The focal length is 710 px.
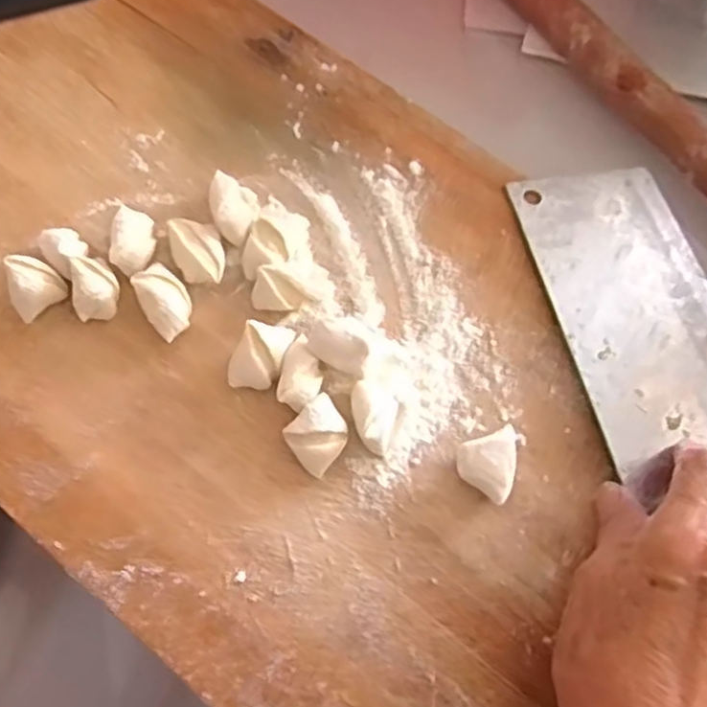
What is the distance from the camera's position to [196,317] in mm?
352

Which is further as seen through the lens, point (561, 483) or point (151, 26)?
point (151, 26)

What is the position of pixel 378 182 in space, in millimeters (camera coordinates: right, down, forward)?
(12, -92, 393)

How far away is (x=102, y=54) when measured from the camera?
406 millimetres

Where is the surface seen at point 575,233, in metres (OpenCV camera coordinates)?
(0.113, -0.062, 0.392)

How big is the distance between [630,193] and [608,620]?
236 mm

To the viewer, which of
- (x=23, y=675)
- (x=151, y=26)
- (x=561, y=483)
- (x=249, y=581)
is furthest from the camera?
(x=23, y=675)

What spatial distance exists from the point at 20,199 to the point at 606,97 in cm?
34.6

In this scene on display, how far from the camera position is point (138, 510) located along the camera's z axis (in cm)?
31.0

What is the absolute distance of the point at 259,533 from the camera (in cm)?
31.5

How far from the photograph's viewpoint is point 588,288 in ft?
1.244

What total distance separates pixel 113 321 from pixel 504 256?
20.4 centimetres

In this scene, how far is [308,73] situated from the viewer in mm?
413

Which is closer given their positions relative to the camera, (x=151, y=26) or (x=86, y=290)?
(x=86, y=290)

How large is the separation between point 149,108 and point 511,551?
302 mm

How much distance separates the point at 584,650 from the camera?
273mm

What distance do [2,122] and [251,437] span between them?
23.1cm

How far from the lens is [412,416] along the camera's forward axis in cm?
34.2

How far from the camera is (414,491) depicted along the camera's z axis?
33.0cm

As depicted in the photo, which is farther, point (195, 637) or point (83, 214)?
point (83, 214)

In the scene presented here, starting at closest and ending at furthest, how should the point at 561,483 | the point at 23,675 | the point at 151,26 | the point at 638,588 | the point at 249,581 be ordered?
the point at 638,588, the point at 249,581, the point at 561,483, the point at 151,26, the point at 23,675

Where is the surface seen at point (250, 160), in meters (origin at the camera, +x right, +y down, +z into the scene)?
(-0.058, -0.105, 0.388)

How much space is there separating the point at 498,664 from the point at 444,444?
0.099 m
